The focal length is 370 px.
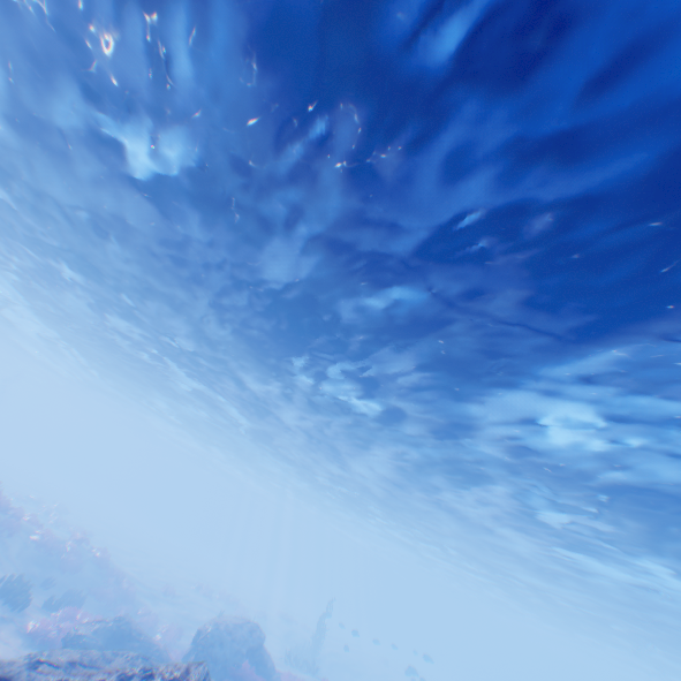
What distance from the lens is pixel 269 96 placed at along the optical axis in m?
7.01

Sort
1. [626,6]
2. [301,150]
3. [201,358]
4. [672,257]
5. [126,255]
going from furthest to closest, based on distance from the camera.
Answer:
[201,358]
[126,255]
[301,150]
[672,257]
[626,6]

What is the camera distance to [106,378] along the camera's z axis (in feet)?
131

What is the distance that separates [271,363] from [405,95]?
519 inches

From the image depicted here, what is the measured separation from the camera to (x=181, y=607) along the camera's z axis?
2710 cm

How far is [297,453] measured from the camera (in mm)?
30615

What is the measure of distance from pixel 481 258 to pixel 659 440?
25.6ft

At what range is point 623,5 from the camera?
4.32 meters

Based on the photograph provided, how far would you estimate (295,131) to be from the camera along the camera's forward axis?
7366 mm

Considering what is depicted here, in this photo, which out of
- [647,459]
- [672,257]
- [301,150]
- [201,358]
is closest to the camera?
[672,257]

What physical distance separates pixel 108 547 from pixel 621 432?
38.9 metres

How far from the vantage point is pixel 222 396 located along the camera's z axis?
25997mm

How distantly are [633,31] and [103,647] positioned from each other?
2090cm

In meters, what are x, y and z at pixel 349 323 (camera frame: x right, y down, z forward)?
(0.30, -0.55, 11.94)

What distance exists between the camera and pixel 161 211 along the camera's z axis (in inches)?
447

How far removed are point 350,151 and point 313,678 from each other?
33023mm

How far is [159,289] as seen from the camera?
630 inches

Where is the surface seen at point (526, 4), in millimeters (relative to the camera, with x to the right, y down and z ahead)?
(2311, -4189, 4651)

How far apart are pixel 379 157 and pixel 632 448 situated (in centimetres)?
1121

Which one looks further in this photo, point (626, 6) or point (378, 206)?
point (378, 206)

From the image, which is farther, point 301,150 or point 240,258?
point 240,258

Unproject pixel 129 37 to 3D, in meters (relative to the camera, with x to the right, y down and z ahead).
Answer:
(-4.07, -5.85, 7.26)

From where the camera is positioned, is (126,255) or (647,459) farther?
(126,255)
